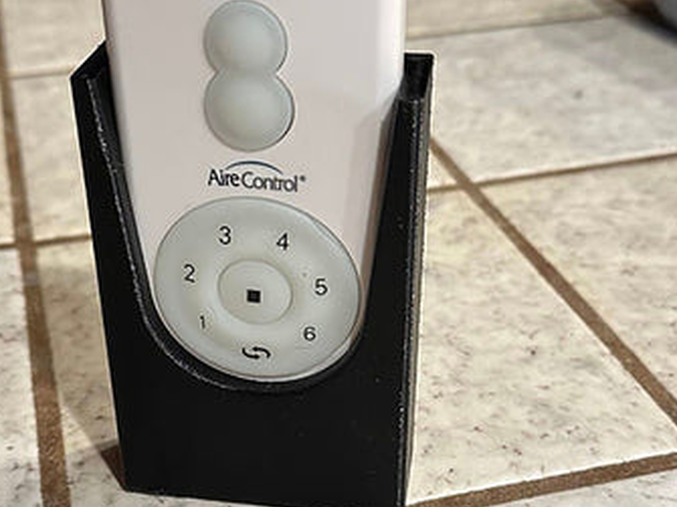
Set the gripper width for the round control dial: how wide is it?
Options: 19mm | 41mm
41mm
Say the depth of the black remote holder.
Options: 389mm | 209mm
389mm
